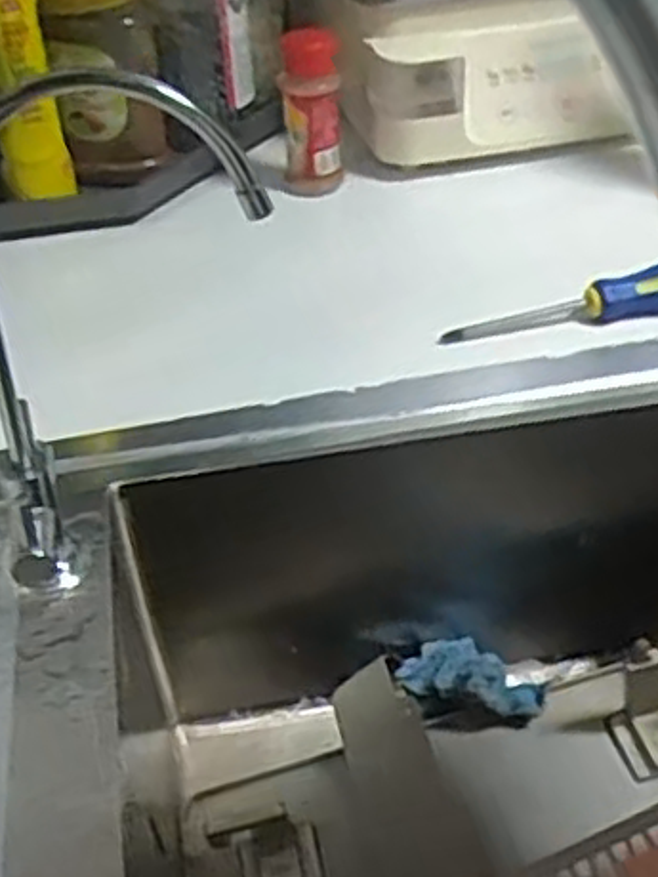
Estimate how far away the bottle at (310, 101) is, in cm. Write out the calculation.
Opposite edges: (306, 26), (312, 196)
True size ≈ 13.6 cm
Size in the image = √((312 − 306)² + (196 − 26)²) = 170 px
Focal length ≈ 1090 px
Distance = focal length × true size / size in the image = 1090 × 13.6 / 170 = 87.2 cm
